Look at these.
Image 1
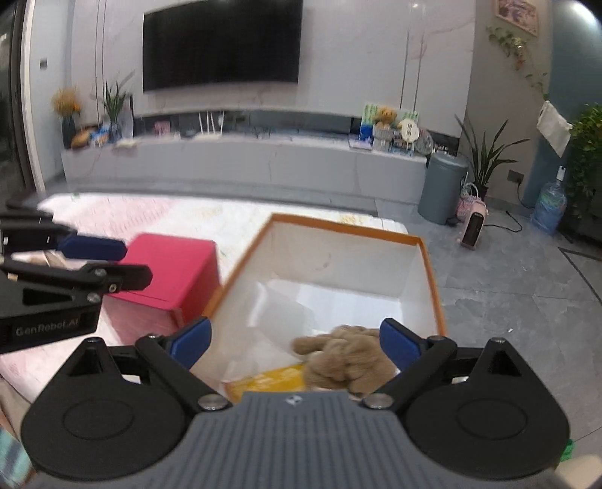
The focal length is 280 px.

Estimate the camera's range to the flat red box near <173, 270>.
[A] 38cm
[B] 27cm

B

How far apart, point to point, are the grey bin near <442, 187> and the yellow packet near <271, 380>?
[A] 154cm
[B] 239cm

A

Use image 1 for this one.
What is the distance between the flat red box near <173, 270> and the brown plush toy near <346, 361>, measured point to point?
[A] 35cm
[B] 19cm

B

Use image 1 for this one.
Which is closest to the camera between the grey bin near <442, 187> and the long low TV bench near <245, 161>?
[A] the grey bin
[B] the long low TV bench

A

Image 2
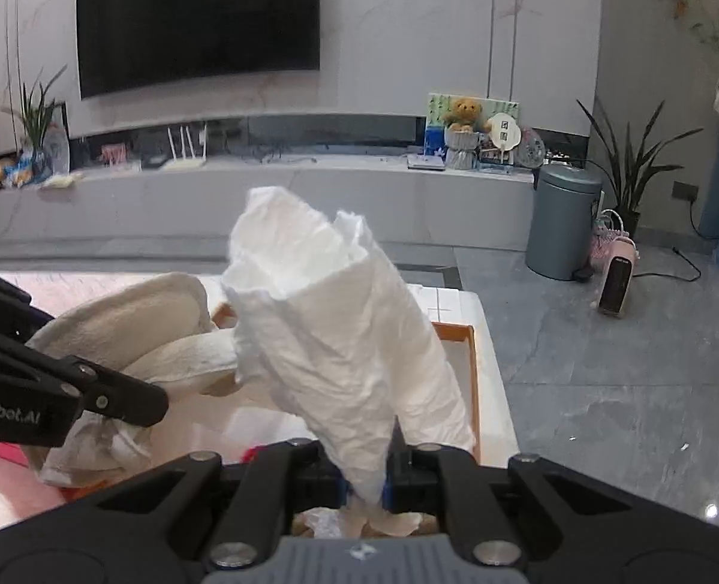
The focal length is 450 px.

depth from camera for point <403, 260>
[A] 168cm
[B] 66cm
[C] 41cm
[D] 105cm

A

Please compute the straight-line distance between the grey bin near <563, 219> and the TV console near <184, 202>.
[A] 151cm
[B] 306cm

A

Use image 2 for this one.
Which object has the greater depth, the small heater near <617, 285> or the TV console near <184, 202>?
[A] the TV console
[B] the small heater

A

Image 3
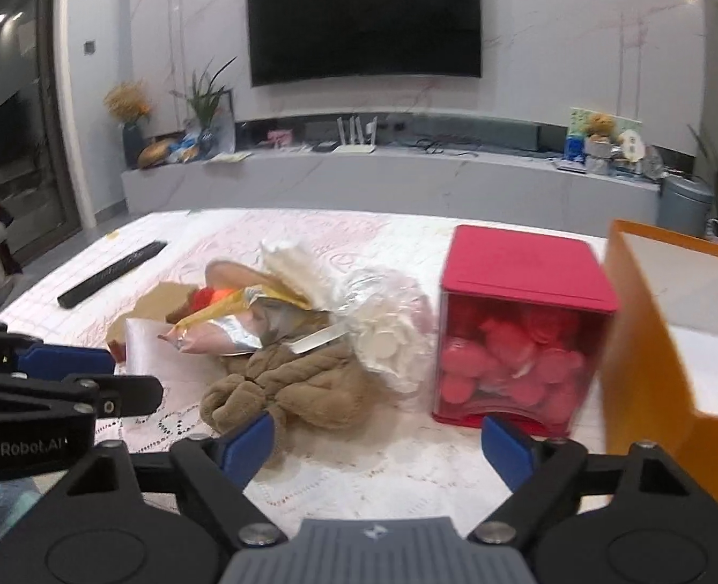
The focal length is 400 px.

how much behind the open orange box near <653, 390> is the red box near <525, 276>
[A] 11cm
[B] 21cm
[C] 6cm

C

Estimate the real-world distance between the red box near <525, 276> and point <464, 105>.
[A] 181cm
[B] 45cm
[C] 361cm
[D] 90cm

A

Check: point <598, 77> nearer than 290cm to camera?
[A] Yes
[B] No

A

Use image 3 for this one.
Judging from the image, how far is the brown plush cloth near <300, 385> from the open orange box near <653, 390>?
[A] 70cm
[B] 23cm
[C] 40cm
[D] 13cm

B

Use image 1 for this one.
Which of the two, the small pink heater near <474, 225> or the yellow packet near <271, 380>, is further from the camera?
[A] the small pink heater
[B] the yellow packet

A

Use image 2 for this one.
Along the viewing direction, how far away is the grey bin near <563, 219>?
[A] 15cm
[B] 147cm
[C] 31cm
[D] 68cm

B

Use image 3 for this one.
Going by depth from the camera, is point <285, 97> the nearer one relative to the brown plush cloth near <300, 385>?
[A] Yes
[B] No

B

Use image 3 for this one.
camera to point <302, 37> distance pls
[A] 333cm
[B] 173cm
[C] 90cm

B

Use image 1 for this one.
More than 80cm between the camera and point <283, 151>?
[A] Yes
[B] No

A

